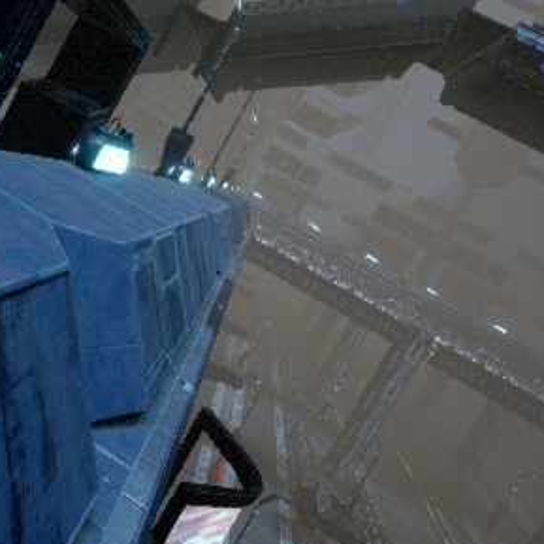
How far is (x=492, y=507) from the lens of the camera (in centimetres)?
6249

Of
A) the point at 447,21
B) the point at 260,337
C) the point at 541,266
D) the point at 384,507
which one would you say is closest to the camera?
the point at 447,21

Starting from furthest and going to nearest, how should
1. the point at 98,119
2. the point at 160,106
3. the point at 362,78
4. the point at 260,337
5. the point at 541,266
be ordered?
the point at 541,266
the point at 260,337
the point at 160,106
the point at 362,78
the point at 98,119

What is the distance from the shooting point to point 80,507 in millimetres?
2231

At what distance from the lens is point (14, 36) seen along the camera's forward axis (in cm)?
417

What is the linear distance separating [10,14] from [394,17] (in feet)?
47.0

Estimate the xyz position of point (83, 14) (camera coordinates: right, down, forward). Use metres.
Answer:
(-2.58, -3.55, 7.56)

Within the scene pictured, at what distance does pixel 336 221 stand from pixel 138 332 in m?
79.2

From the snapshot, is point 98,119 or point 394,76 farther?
point 394,76

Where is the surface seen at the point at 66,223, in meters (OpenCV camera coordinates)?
(-1.06, -0.25, 2.96)

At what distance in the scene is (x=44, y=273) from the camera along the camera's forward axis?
6.76 feet

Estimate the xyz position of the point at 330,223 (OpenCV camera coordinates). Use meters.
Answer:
(6.99, -6.88, 81.84)

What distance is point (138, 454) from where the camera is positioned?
3.13m

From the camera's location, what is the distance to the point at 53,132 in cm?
760

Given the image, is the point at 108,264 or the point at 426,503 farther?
the point at 426,503

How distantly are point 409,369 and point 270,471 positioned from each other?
1124 cm

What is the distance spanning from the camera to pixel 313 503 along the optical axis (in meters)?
34.5

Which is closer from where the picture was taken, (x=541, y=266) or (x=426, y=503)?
(x=426, y=503)

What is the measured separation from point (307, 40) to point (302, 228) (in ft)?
133

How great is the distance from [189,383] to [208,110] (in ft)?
228

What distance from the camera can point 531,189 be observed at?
269 ft

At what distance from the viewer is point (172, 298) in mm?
4663

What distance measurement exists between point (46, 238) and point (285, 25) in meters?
15.4
